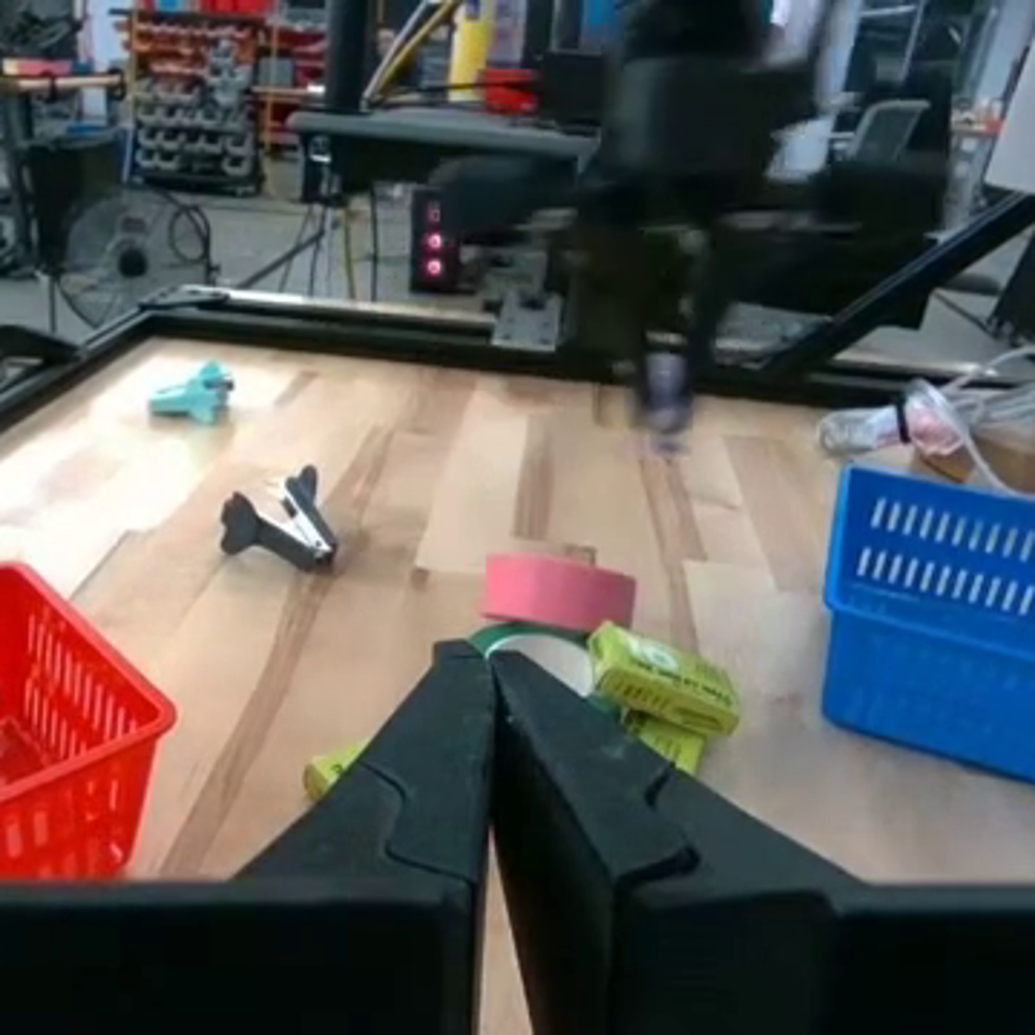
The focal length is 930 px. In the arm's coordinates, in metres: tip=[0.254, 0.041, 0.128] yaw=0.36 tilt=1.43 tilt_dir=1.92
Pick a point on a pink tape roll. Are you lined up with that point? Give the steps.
Pink tape roll: at (544, 590)
Spot straight below the gripper: below the picture
Gap right in the picture: about 0.048 m
Gap up in the picture: about 0.208 m
Picture right, in the arm's axes = (cos(yaw), sin(yaw)) = (cos(0.36), sin(0.36)) = (0.936, 0.352)
Picture up, in the arm's axes = (-sin(yaw), cos(yaw)) = (-0.352, 0.936)
Move = gap right * picture right + gap up * picture up = 0.048 * (0.936, 0.352) + 0.208 * (-0.352, 0.936) = (-0.028, 0.212) m
Target = tip + move = (0.254, 0.041) + (-0.028, 0.212) = (0.226, 0.253) m
Length of the move = sqrt((-0.028)^2 + 0.212^2) = 0.214 m
Lined up (within 0.02 m)? 0.214 >= 0.02, so no
